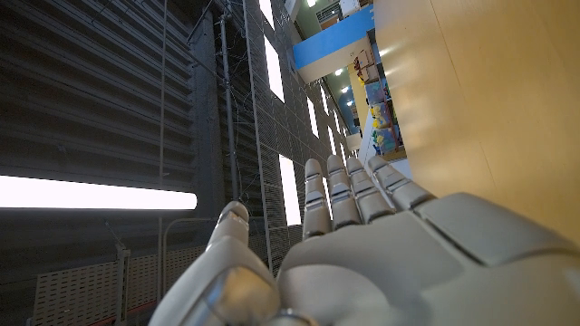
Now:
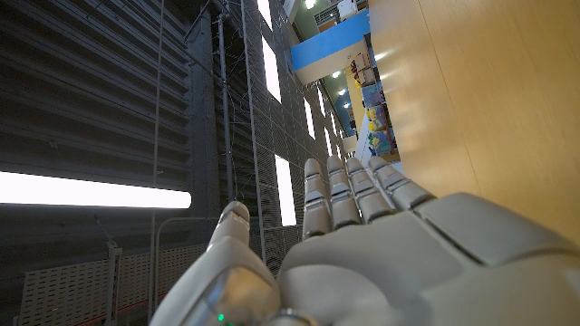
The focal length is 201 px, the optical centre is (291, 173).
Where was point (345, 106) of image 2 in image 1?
[348, 103]
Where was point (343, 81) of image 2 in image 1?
[345, 79]
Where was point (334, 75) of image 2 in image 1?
[337, 73]
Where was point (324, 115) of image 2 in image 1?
[328, 113]
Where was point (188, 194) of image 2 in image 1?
[193, 195]
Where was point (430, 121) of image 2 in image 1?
[440, 118]
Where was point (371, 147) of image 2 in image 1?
[375, 144]
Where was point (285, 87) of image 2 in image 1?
[287, 86]
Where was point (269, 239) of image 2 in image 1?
[273, 239]
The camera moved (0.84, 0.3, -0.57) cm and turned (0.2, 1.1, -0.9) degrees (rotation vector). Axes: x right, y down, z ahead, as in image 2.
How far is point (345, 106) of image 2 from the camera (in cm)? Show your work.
Match in image 1: (348, 103)
Lens distortion: small
Without the rotation = (348, 103) rotated by (-0.2, -1.1, 0.9) degrees = (345, 105)
Shift in y = 105 − 106 = -1 px, too small to triangulate
Depth by eye ≈ 641.2 cm
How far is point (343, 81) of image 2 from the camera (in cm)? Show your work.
Match in image 1: (345, 79)
Lens distortion: small, but non-square pixels can throw off triangulation
Depth by eye ≈ 642.0 cm
